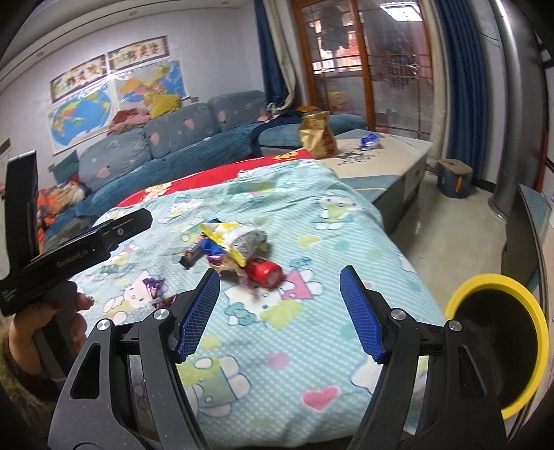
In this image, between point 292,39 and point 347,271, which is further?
point 292,39

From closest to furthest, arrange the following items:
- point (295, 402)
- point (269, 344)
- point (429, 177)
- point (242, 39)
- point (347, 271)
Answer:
point (347, 271) < point (295, 402) < point (269, 344) < point (429, 177) < point (242, 39)

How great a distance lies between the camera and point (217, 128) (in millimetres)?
2568

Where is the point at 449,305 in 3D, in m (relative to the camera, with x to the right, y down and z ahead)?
(0.257, 0.126, 0.220)

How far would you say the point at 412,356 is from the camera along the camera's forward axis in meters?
0.049

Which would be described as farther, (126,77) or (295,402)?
(126,77)

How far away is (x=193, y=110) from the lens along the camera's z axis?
2347 mm

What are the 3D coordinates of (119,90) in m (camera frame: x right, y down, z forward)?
(-1.996, -1.649, 1.759)

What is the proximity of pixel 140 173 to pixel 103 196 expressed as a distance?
436mm

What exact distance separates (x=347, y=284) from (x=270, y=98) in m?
2.856

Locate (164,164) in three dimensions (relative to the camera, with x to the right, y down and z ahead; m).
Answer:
(-1.068, -0.531, 1.786)

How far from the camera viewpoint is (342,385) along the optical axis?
141mm

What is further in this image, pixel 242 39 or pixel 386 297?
pixel 242 39

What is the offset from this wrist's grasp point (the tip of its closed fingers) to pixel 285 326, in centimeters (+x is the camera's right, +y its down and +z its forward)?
(0.9, 7.7, 8.0)

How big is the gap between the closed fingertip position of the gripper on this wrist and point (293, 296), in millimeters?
127

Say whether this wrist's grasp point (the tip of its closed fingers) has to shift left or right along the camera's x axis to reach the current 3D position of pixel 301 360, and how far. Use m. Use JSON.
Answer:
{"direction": "right", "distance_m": 0.022}

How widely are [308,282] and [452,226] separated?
1340 millimetres

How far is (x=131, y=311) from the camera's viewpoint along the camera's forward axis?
9.50 inches

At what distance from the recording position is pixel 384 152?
1.042 m

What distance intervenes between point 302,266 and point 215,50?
11.479ft

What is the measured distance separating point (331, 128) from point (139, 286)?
1887mm

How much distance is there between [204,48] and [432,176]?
3.364m

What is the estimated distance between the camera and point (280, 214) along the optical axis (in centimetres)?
38.7

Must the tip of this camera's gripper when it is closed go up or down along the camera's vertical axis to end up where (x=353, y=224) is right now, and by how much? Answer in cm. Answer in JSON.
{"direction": "up", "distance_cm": 3.0}

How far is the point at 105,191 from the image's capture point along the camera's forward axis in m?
1.486

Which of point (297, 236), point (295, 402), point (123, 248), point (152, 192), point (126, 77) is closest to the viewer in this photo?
point (295, 402)

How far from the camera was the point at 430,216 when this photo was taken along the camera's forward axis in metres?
1.155
